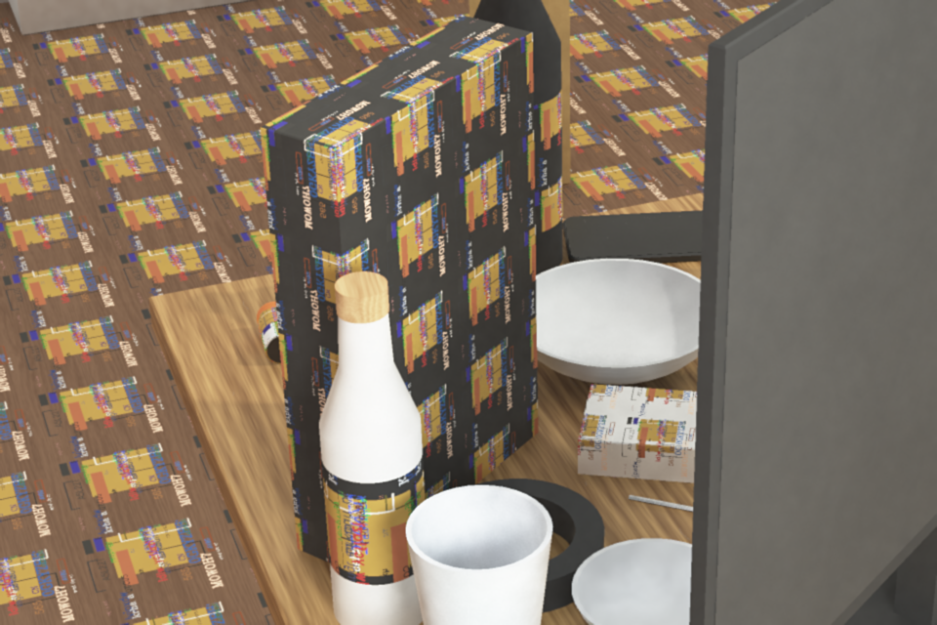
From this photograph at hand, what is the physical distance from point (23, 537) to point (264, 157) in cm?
139.9

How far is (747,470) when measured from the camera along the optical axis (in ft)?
3.049

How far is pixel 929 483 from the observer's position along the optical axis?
112.8 centimetres

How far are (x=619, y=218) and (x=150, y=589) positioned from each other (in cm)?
93.1

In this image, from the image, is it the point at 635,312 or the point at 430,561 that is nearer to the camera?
the point at 430,561

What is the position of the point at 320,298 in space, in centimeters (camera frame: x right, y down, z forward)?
(-8.7, -0.8, 121.5)

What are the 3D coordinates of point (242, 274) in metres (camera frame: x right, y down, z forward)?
(-0.332, -0.055, 3.017)

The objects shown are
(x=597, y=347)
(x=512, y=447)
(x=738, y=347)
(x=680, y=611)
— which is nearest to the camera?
(x=738, y=347)

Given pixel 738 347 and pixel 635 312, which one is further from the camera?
pixel 635 312

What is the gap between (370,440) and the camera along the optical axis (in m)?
1.186

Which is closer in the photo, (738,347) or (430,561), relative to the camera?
(738,347)

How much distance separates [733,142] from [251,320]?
0.814m

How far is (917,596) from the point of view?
123.0 cm

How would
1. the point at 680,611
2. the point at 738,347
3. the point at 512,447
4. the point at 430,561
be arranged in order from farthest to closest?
the point at 512,447
the point at 680,611
the point at 430,561
the point at 738,347

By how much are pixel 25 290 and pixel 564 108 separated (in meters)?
0.858

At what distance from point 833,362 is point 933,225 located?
0.102 m

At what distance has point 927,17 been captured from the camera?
942 mm

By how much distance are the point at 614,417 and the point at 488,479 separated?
0.096 metres

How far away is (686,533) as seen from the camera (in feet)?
4.390

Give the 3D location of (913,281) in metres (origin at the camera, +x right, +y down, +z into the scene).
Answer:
(0.221, -0.015, 1.022)

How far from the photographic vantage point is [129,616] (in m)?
2.340

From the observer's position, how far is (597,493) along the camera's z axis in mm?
1379

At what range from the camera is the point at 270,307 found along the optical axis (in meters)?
1.555
